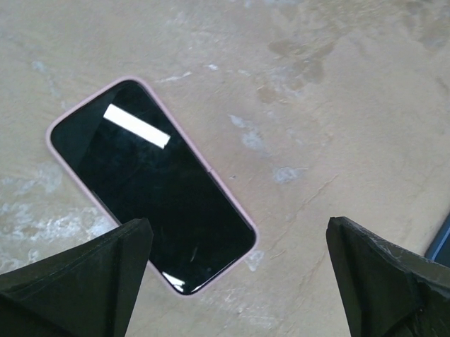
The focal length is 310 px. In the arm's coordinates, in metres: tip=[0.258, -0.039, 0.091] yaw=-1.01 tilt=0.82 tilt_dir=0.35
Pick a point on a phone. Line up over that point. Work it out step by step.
Phone: at (123, 148)
Going straight down, the gripper lands at: (223, 204)
Offset right in the picture: about -0.066 m
Offset up in the picture: about 0.039 m
Picture right, in the arm's axes = (cos(yaw), sin(yaw)) = (cos(-1.01), sin(-1.01)) = (0.532, -0.847)
Picture up, in the arm's axes = (-sin(yaw), cos(yaw)) = (0.847, 0.532)
Move = offset right * picture right + offset up * picture up = -0.066 * (0.532, -0.847) + 0.039 * (0.847, 0.532) = (-0.002, 0.077) m
Target = tip + move = (0.258, -0.039) + (-0.002, 0.077) = (0.256, 0.038) m
Distance to move = sqrt((-0.002)^2 + 0.077^2) = 0.077 m
Lined up already (within 0.02 m)? 0.077 >= 0.02, so no
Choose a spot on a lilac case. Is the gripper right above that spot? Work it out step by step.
Lilac case: at (136, 79)
Going straight down, the gripper lands at: (223, 204)
Offset right in the picture: about -0.058 m
Offset up in the picture: about 0.084 m
Picture right, in the arm's axes = (cos(yaw), sin(yaw)) = (cos(-1.01), sin(-1.01)) = (0.532, -0.847)
Picture up, in the arm's axes = (-sin(yaw), cos(yaw)) = (0.847, 0.532)
Move = offset right * picture right + offset up * picture up = -0.058 * (0.532, -0.847) + 0.084 * (0.847, 0.532) = (0.040, 0.094) m
Target = tip + move = (0.258, -0.039) + (0.040, 0.094) = (0.298, 0.055) m
Distance to move = sqrt(0.040^2 + 0.094^2) = 0.102 m
Lined up (within 0.02 m)? 0.102 >= 0.02, so no
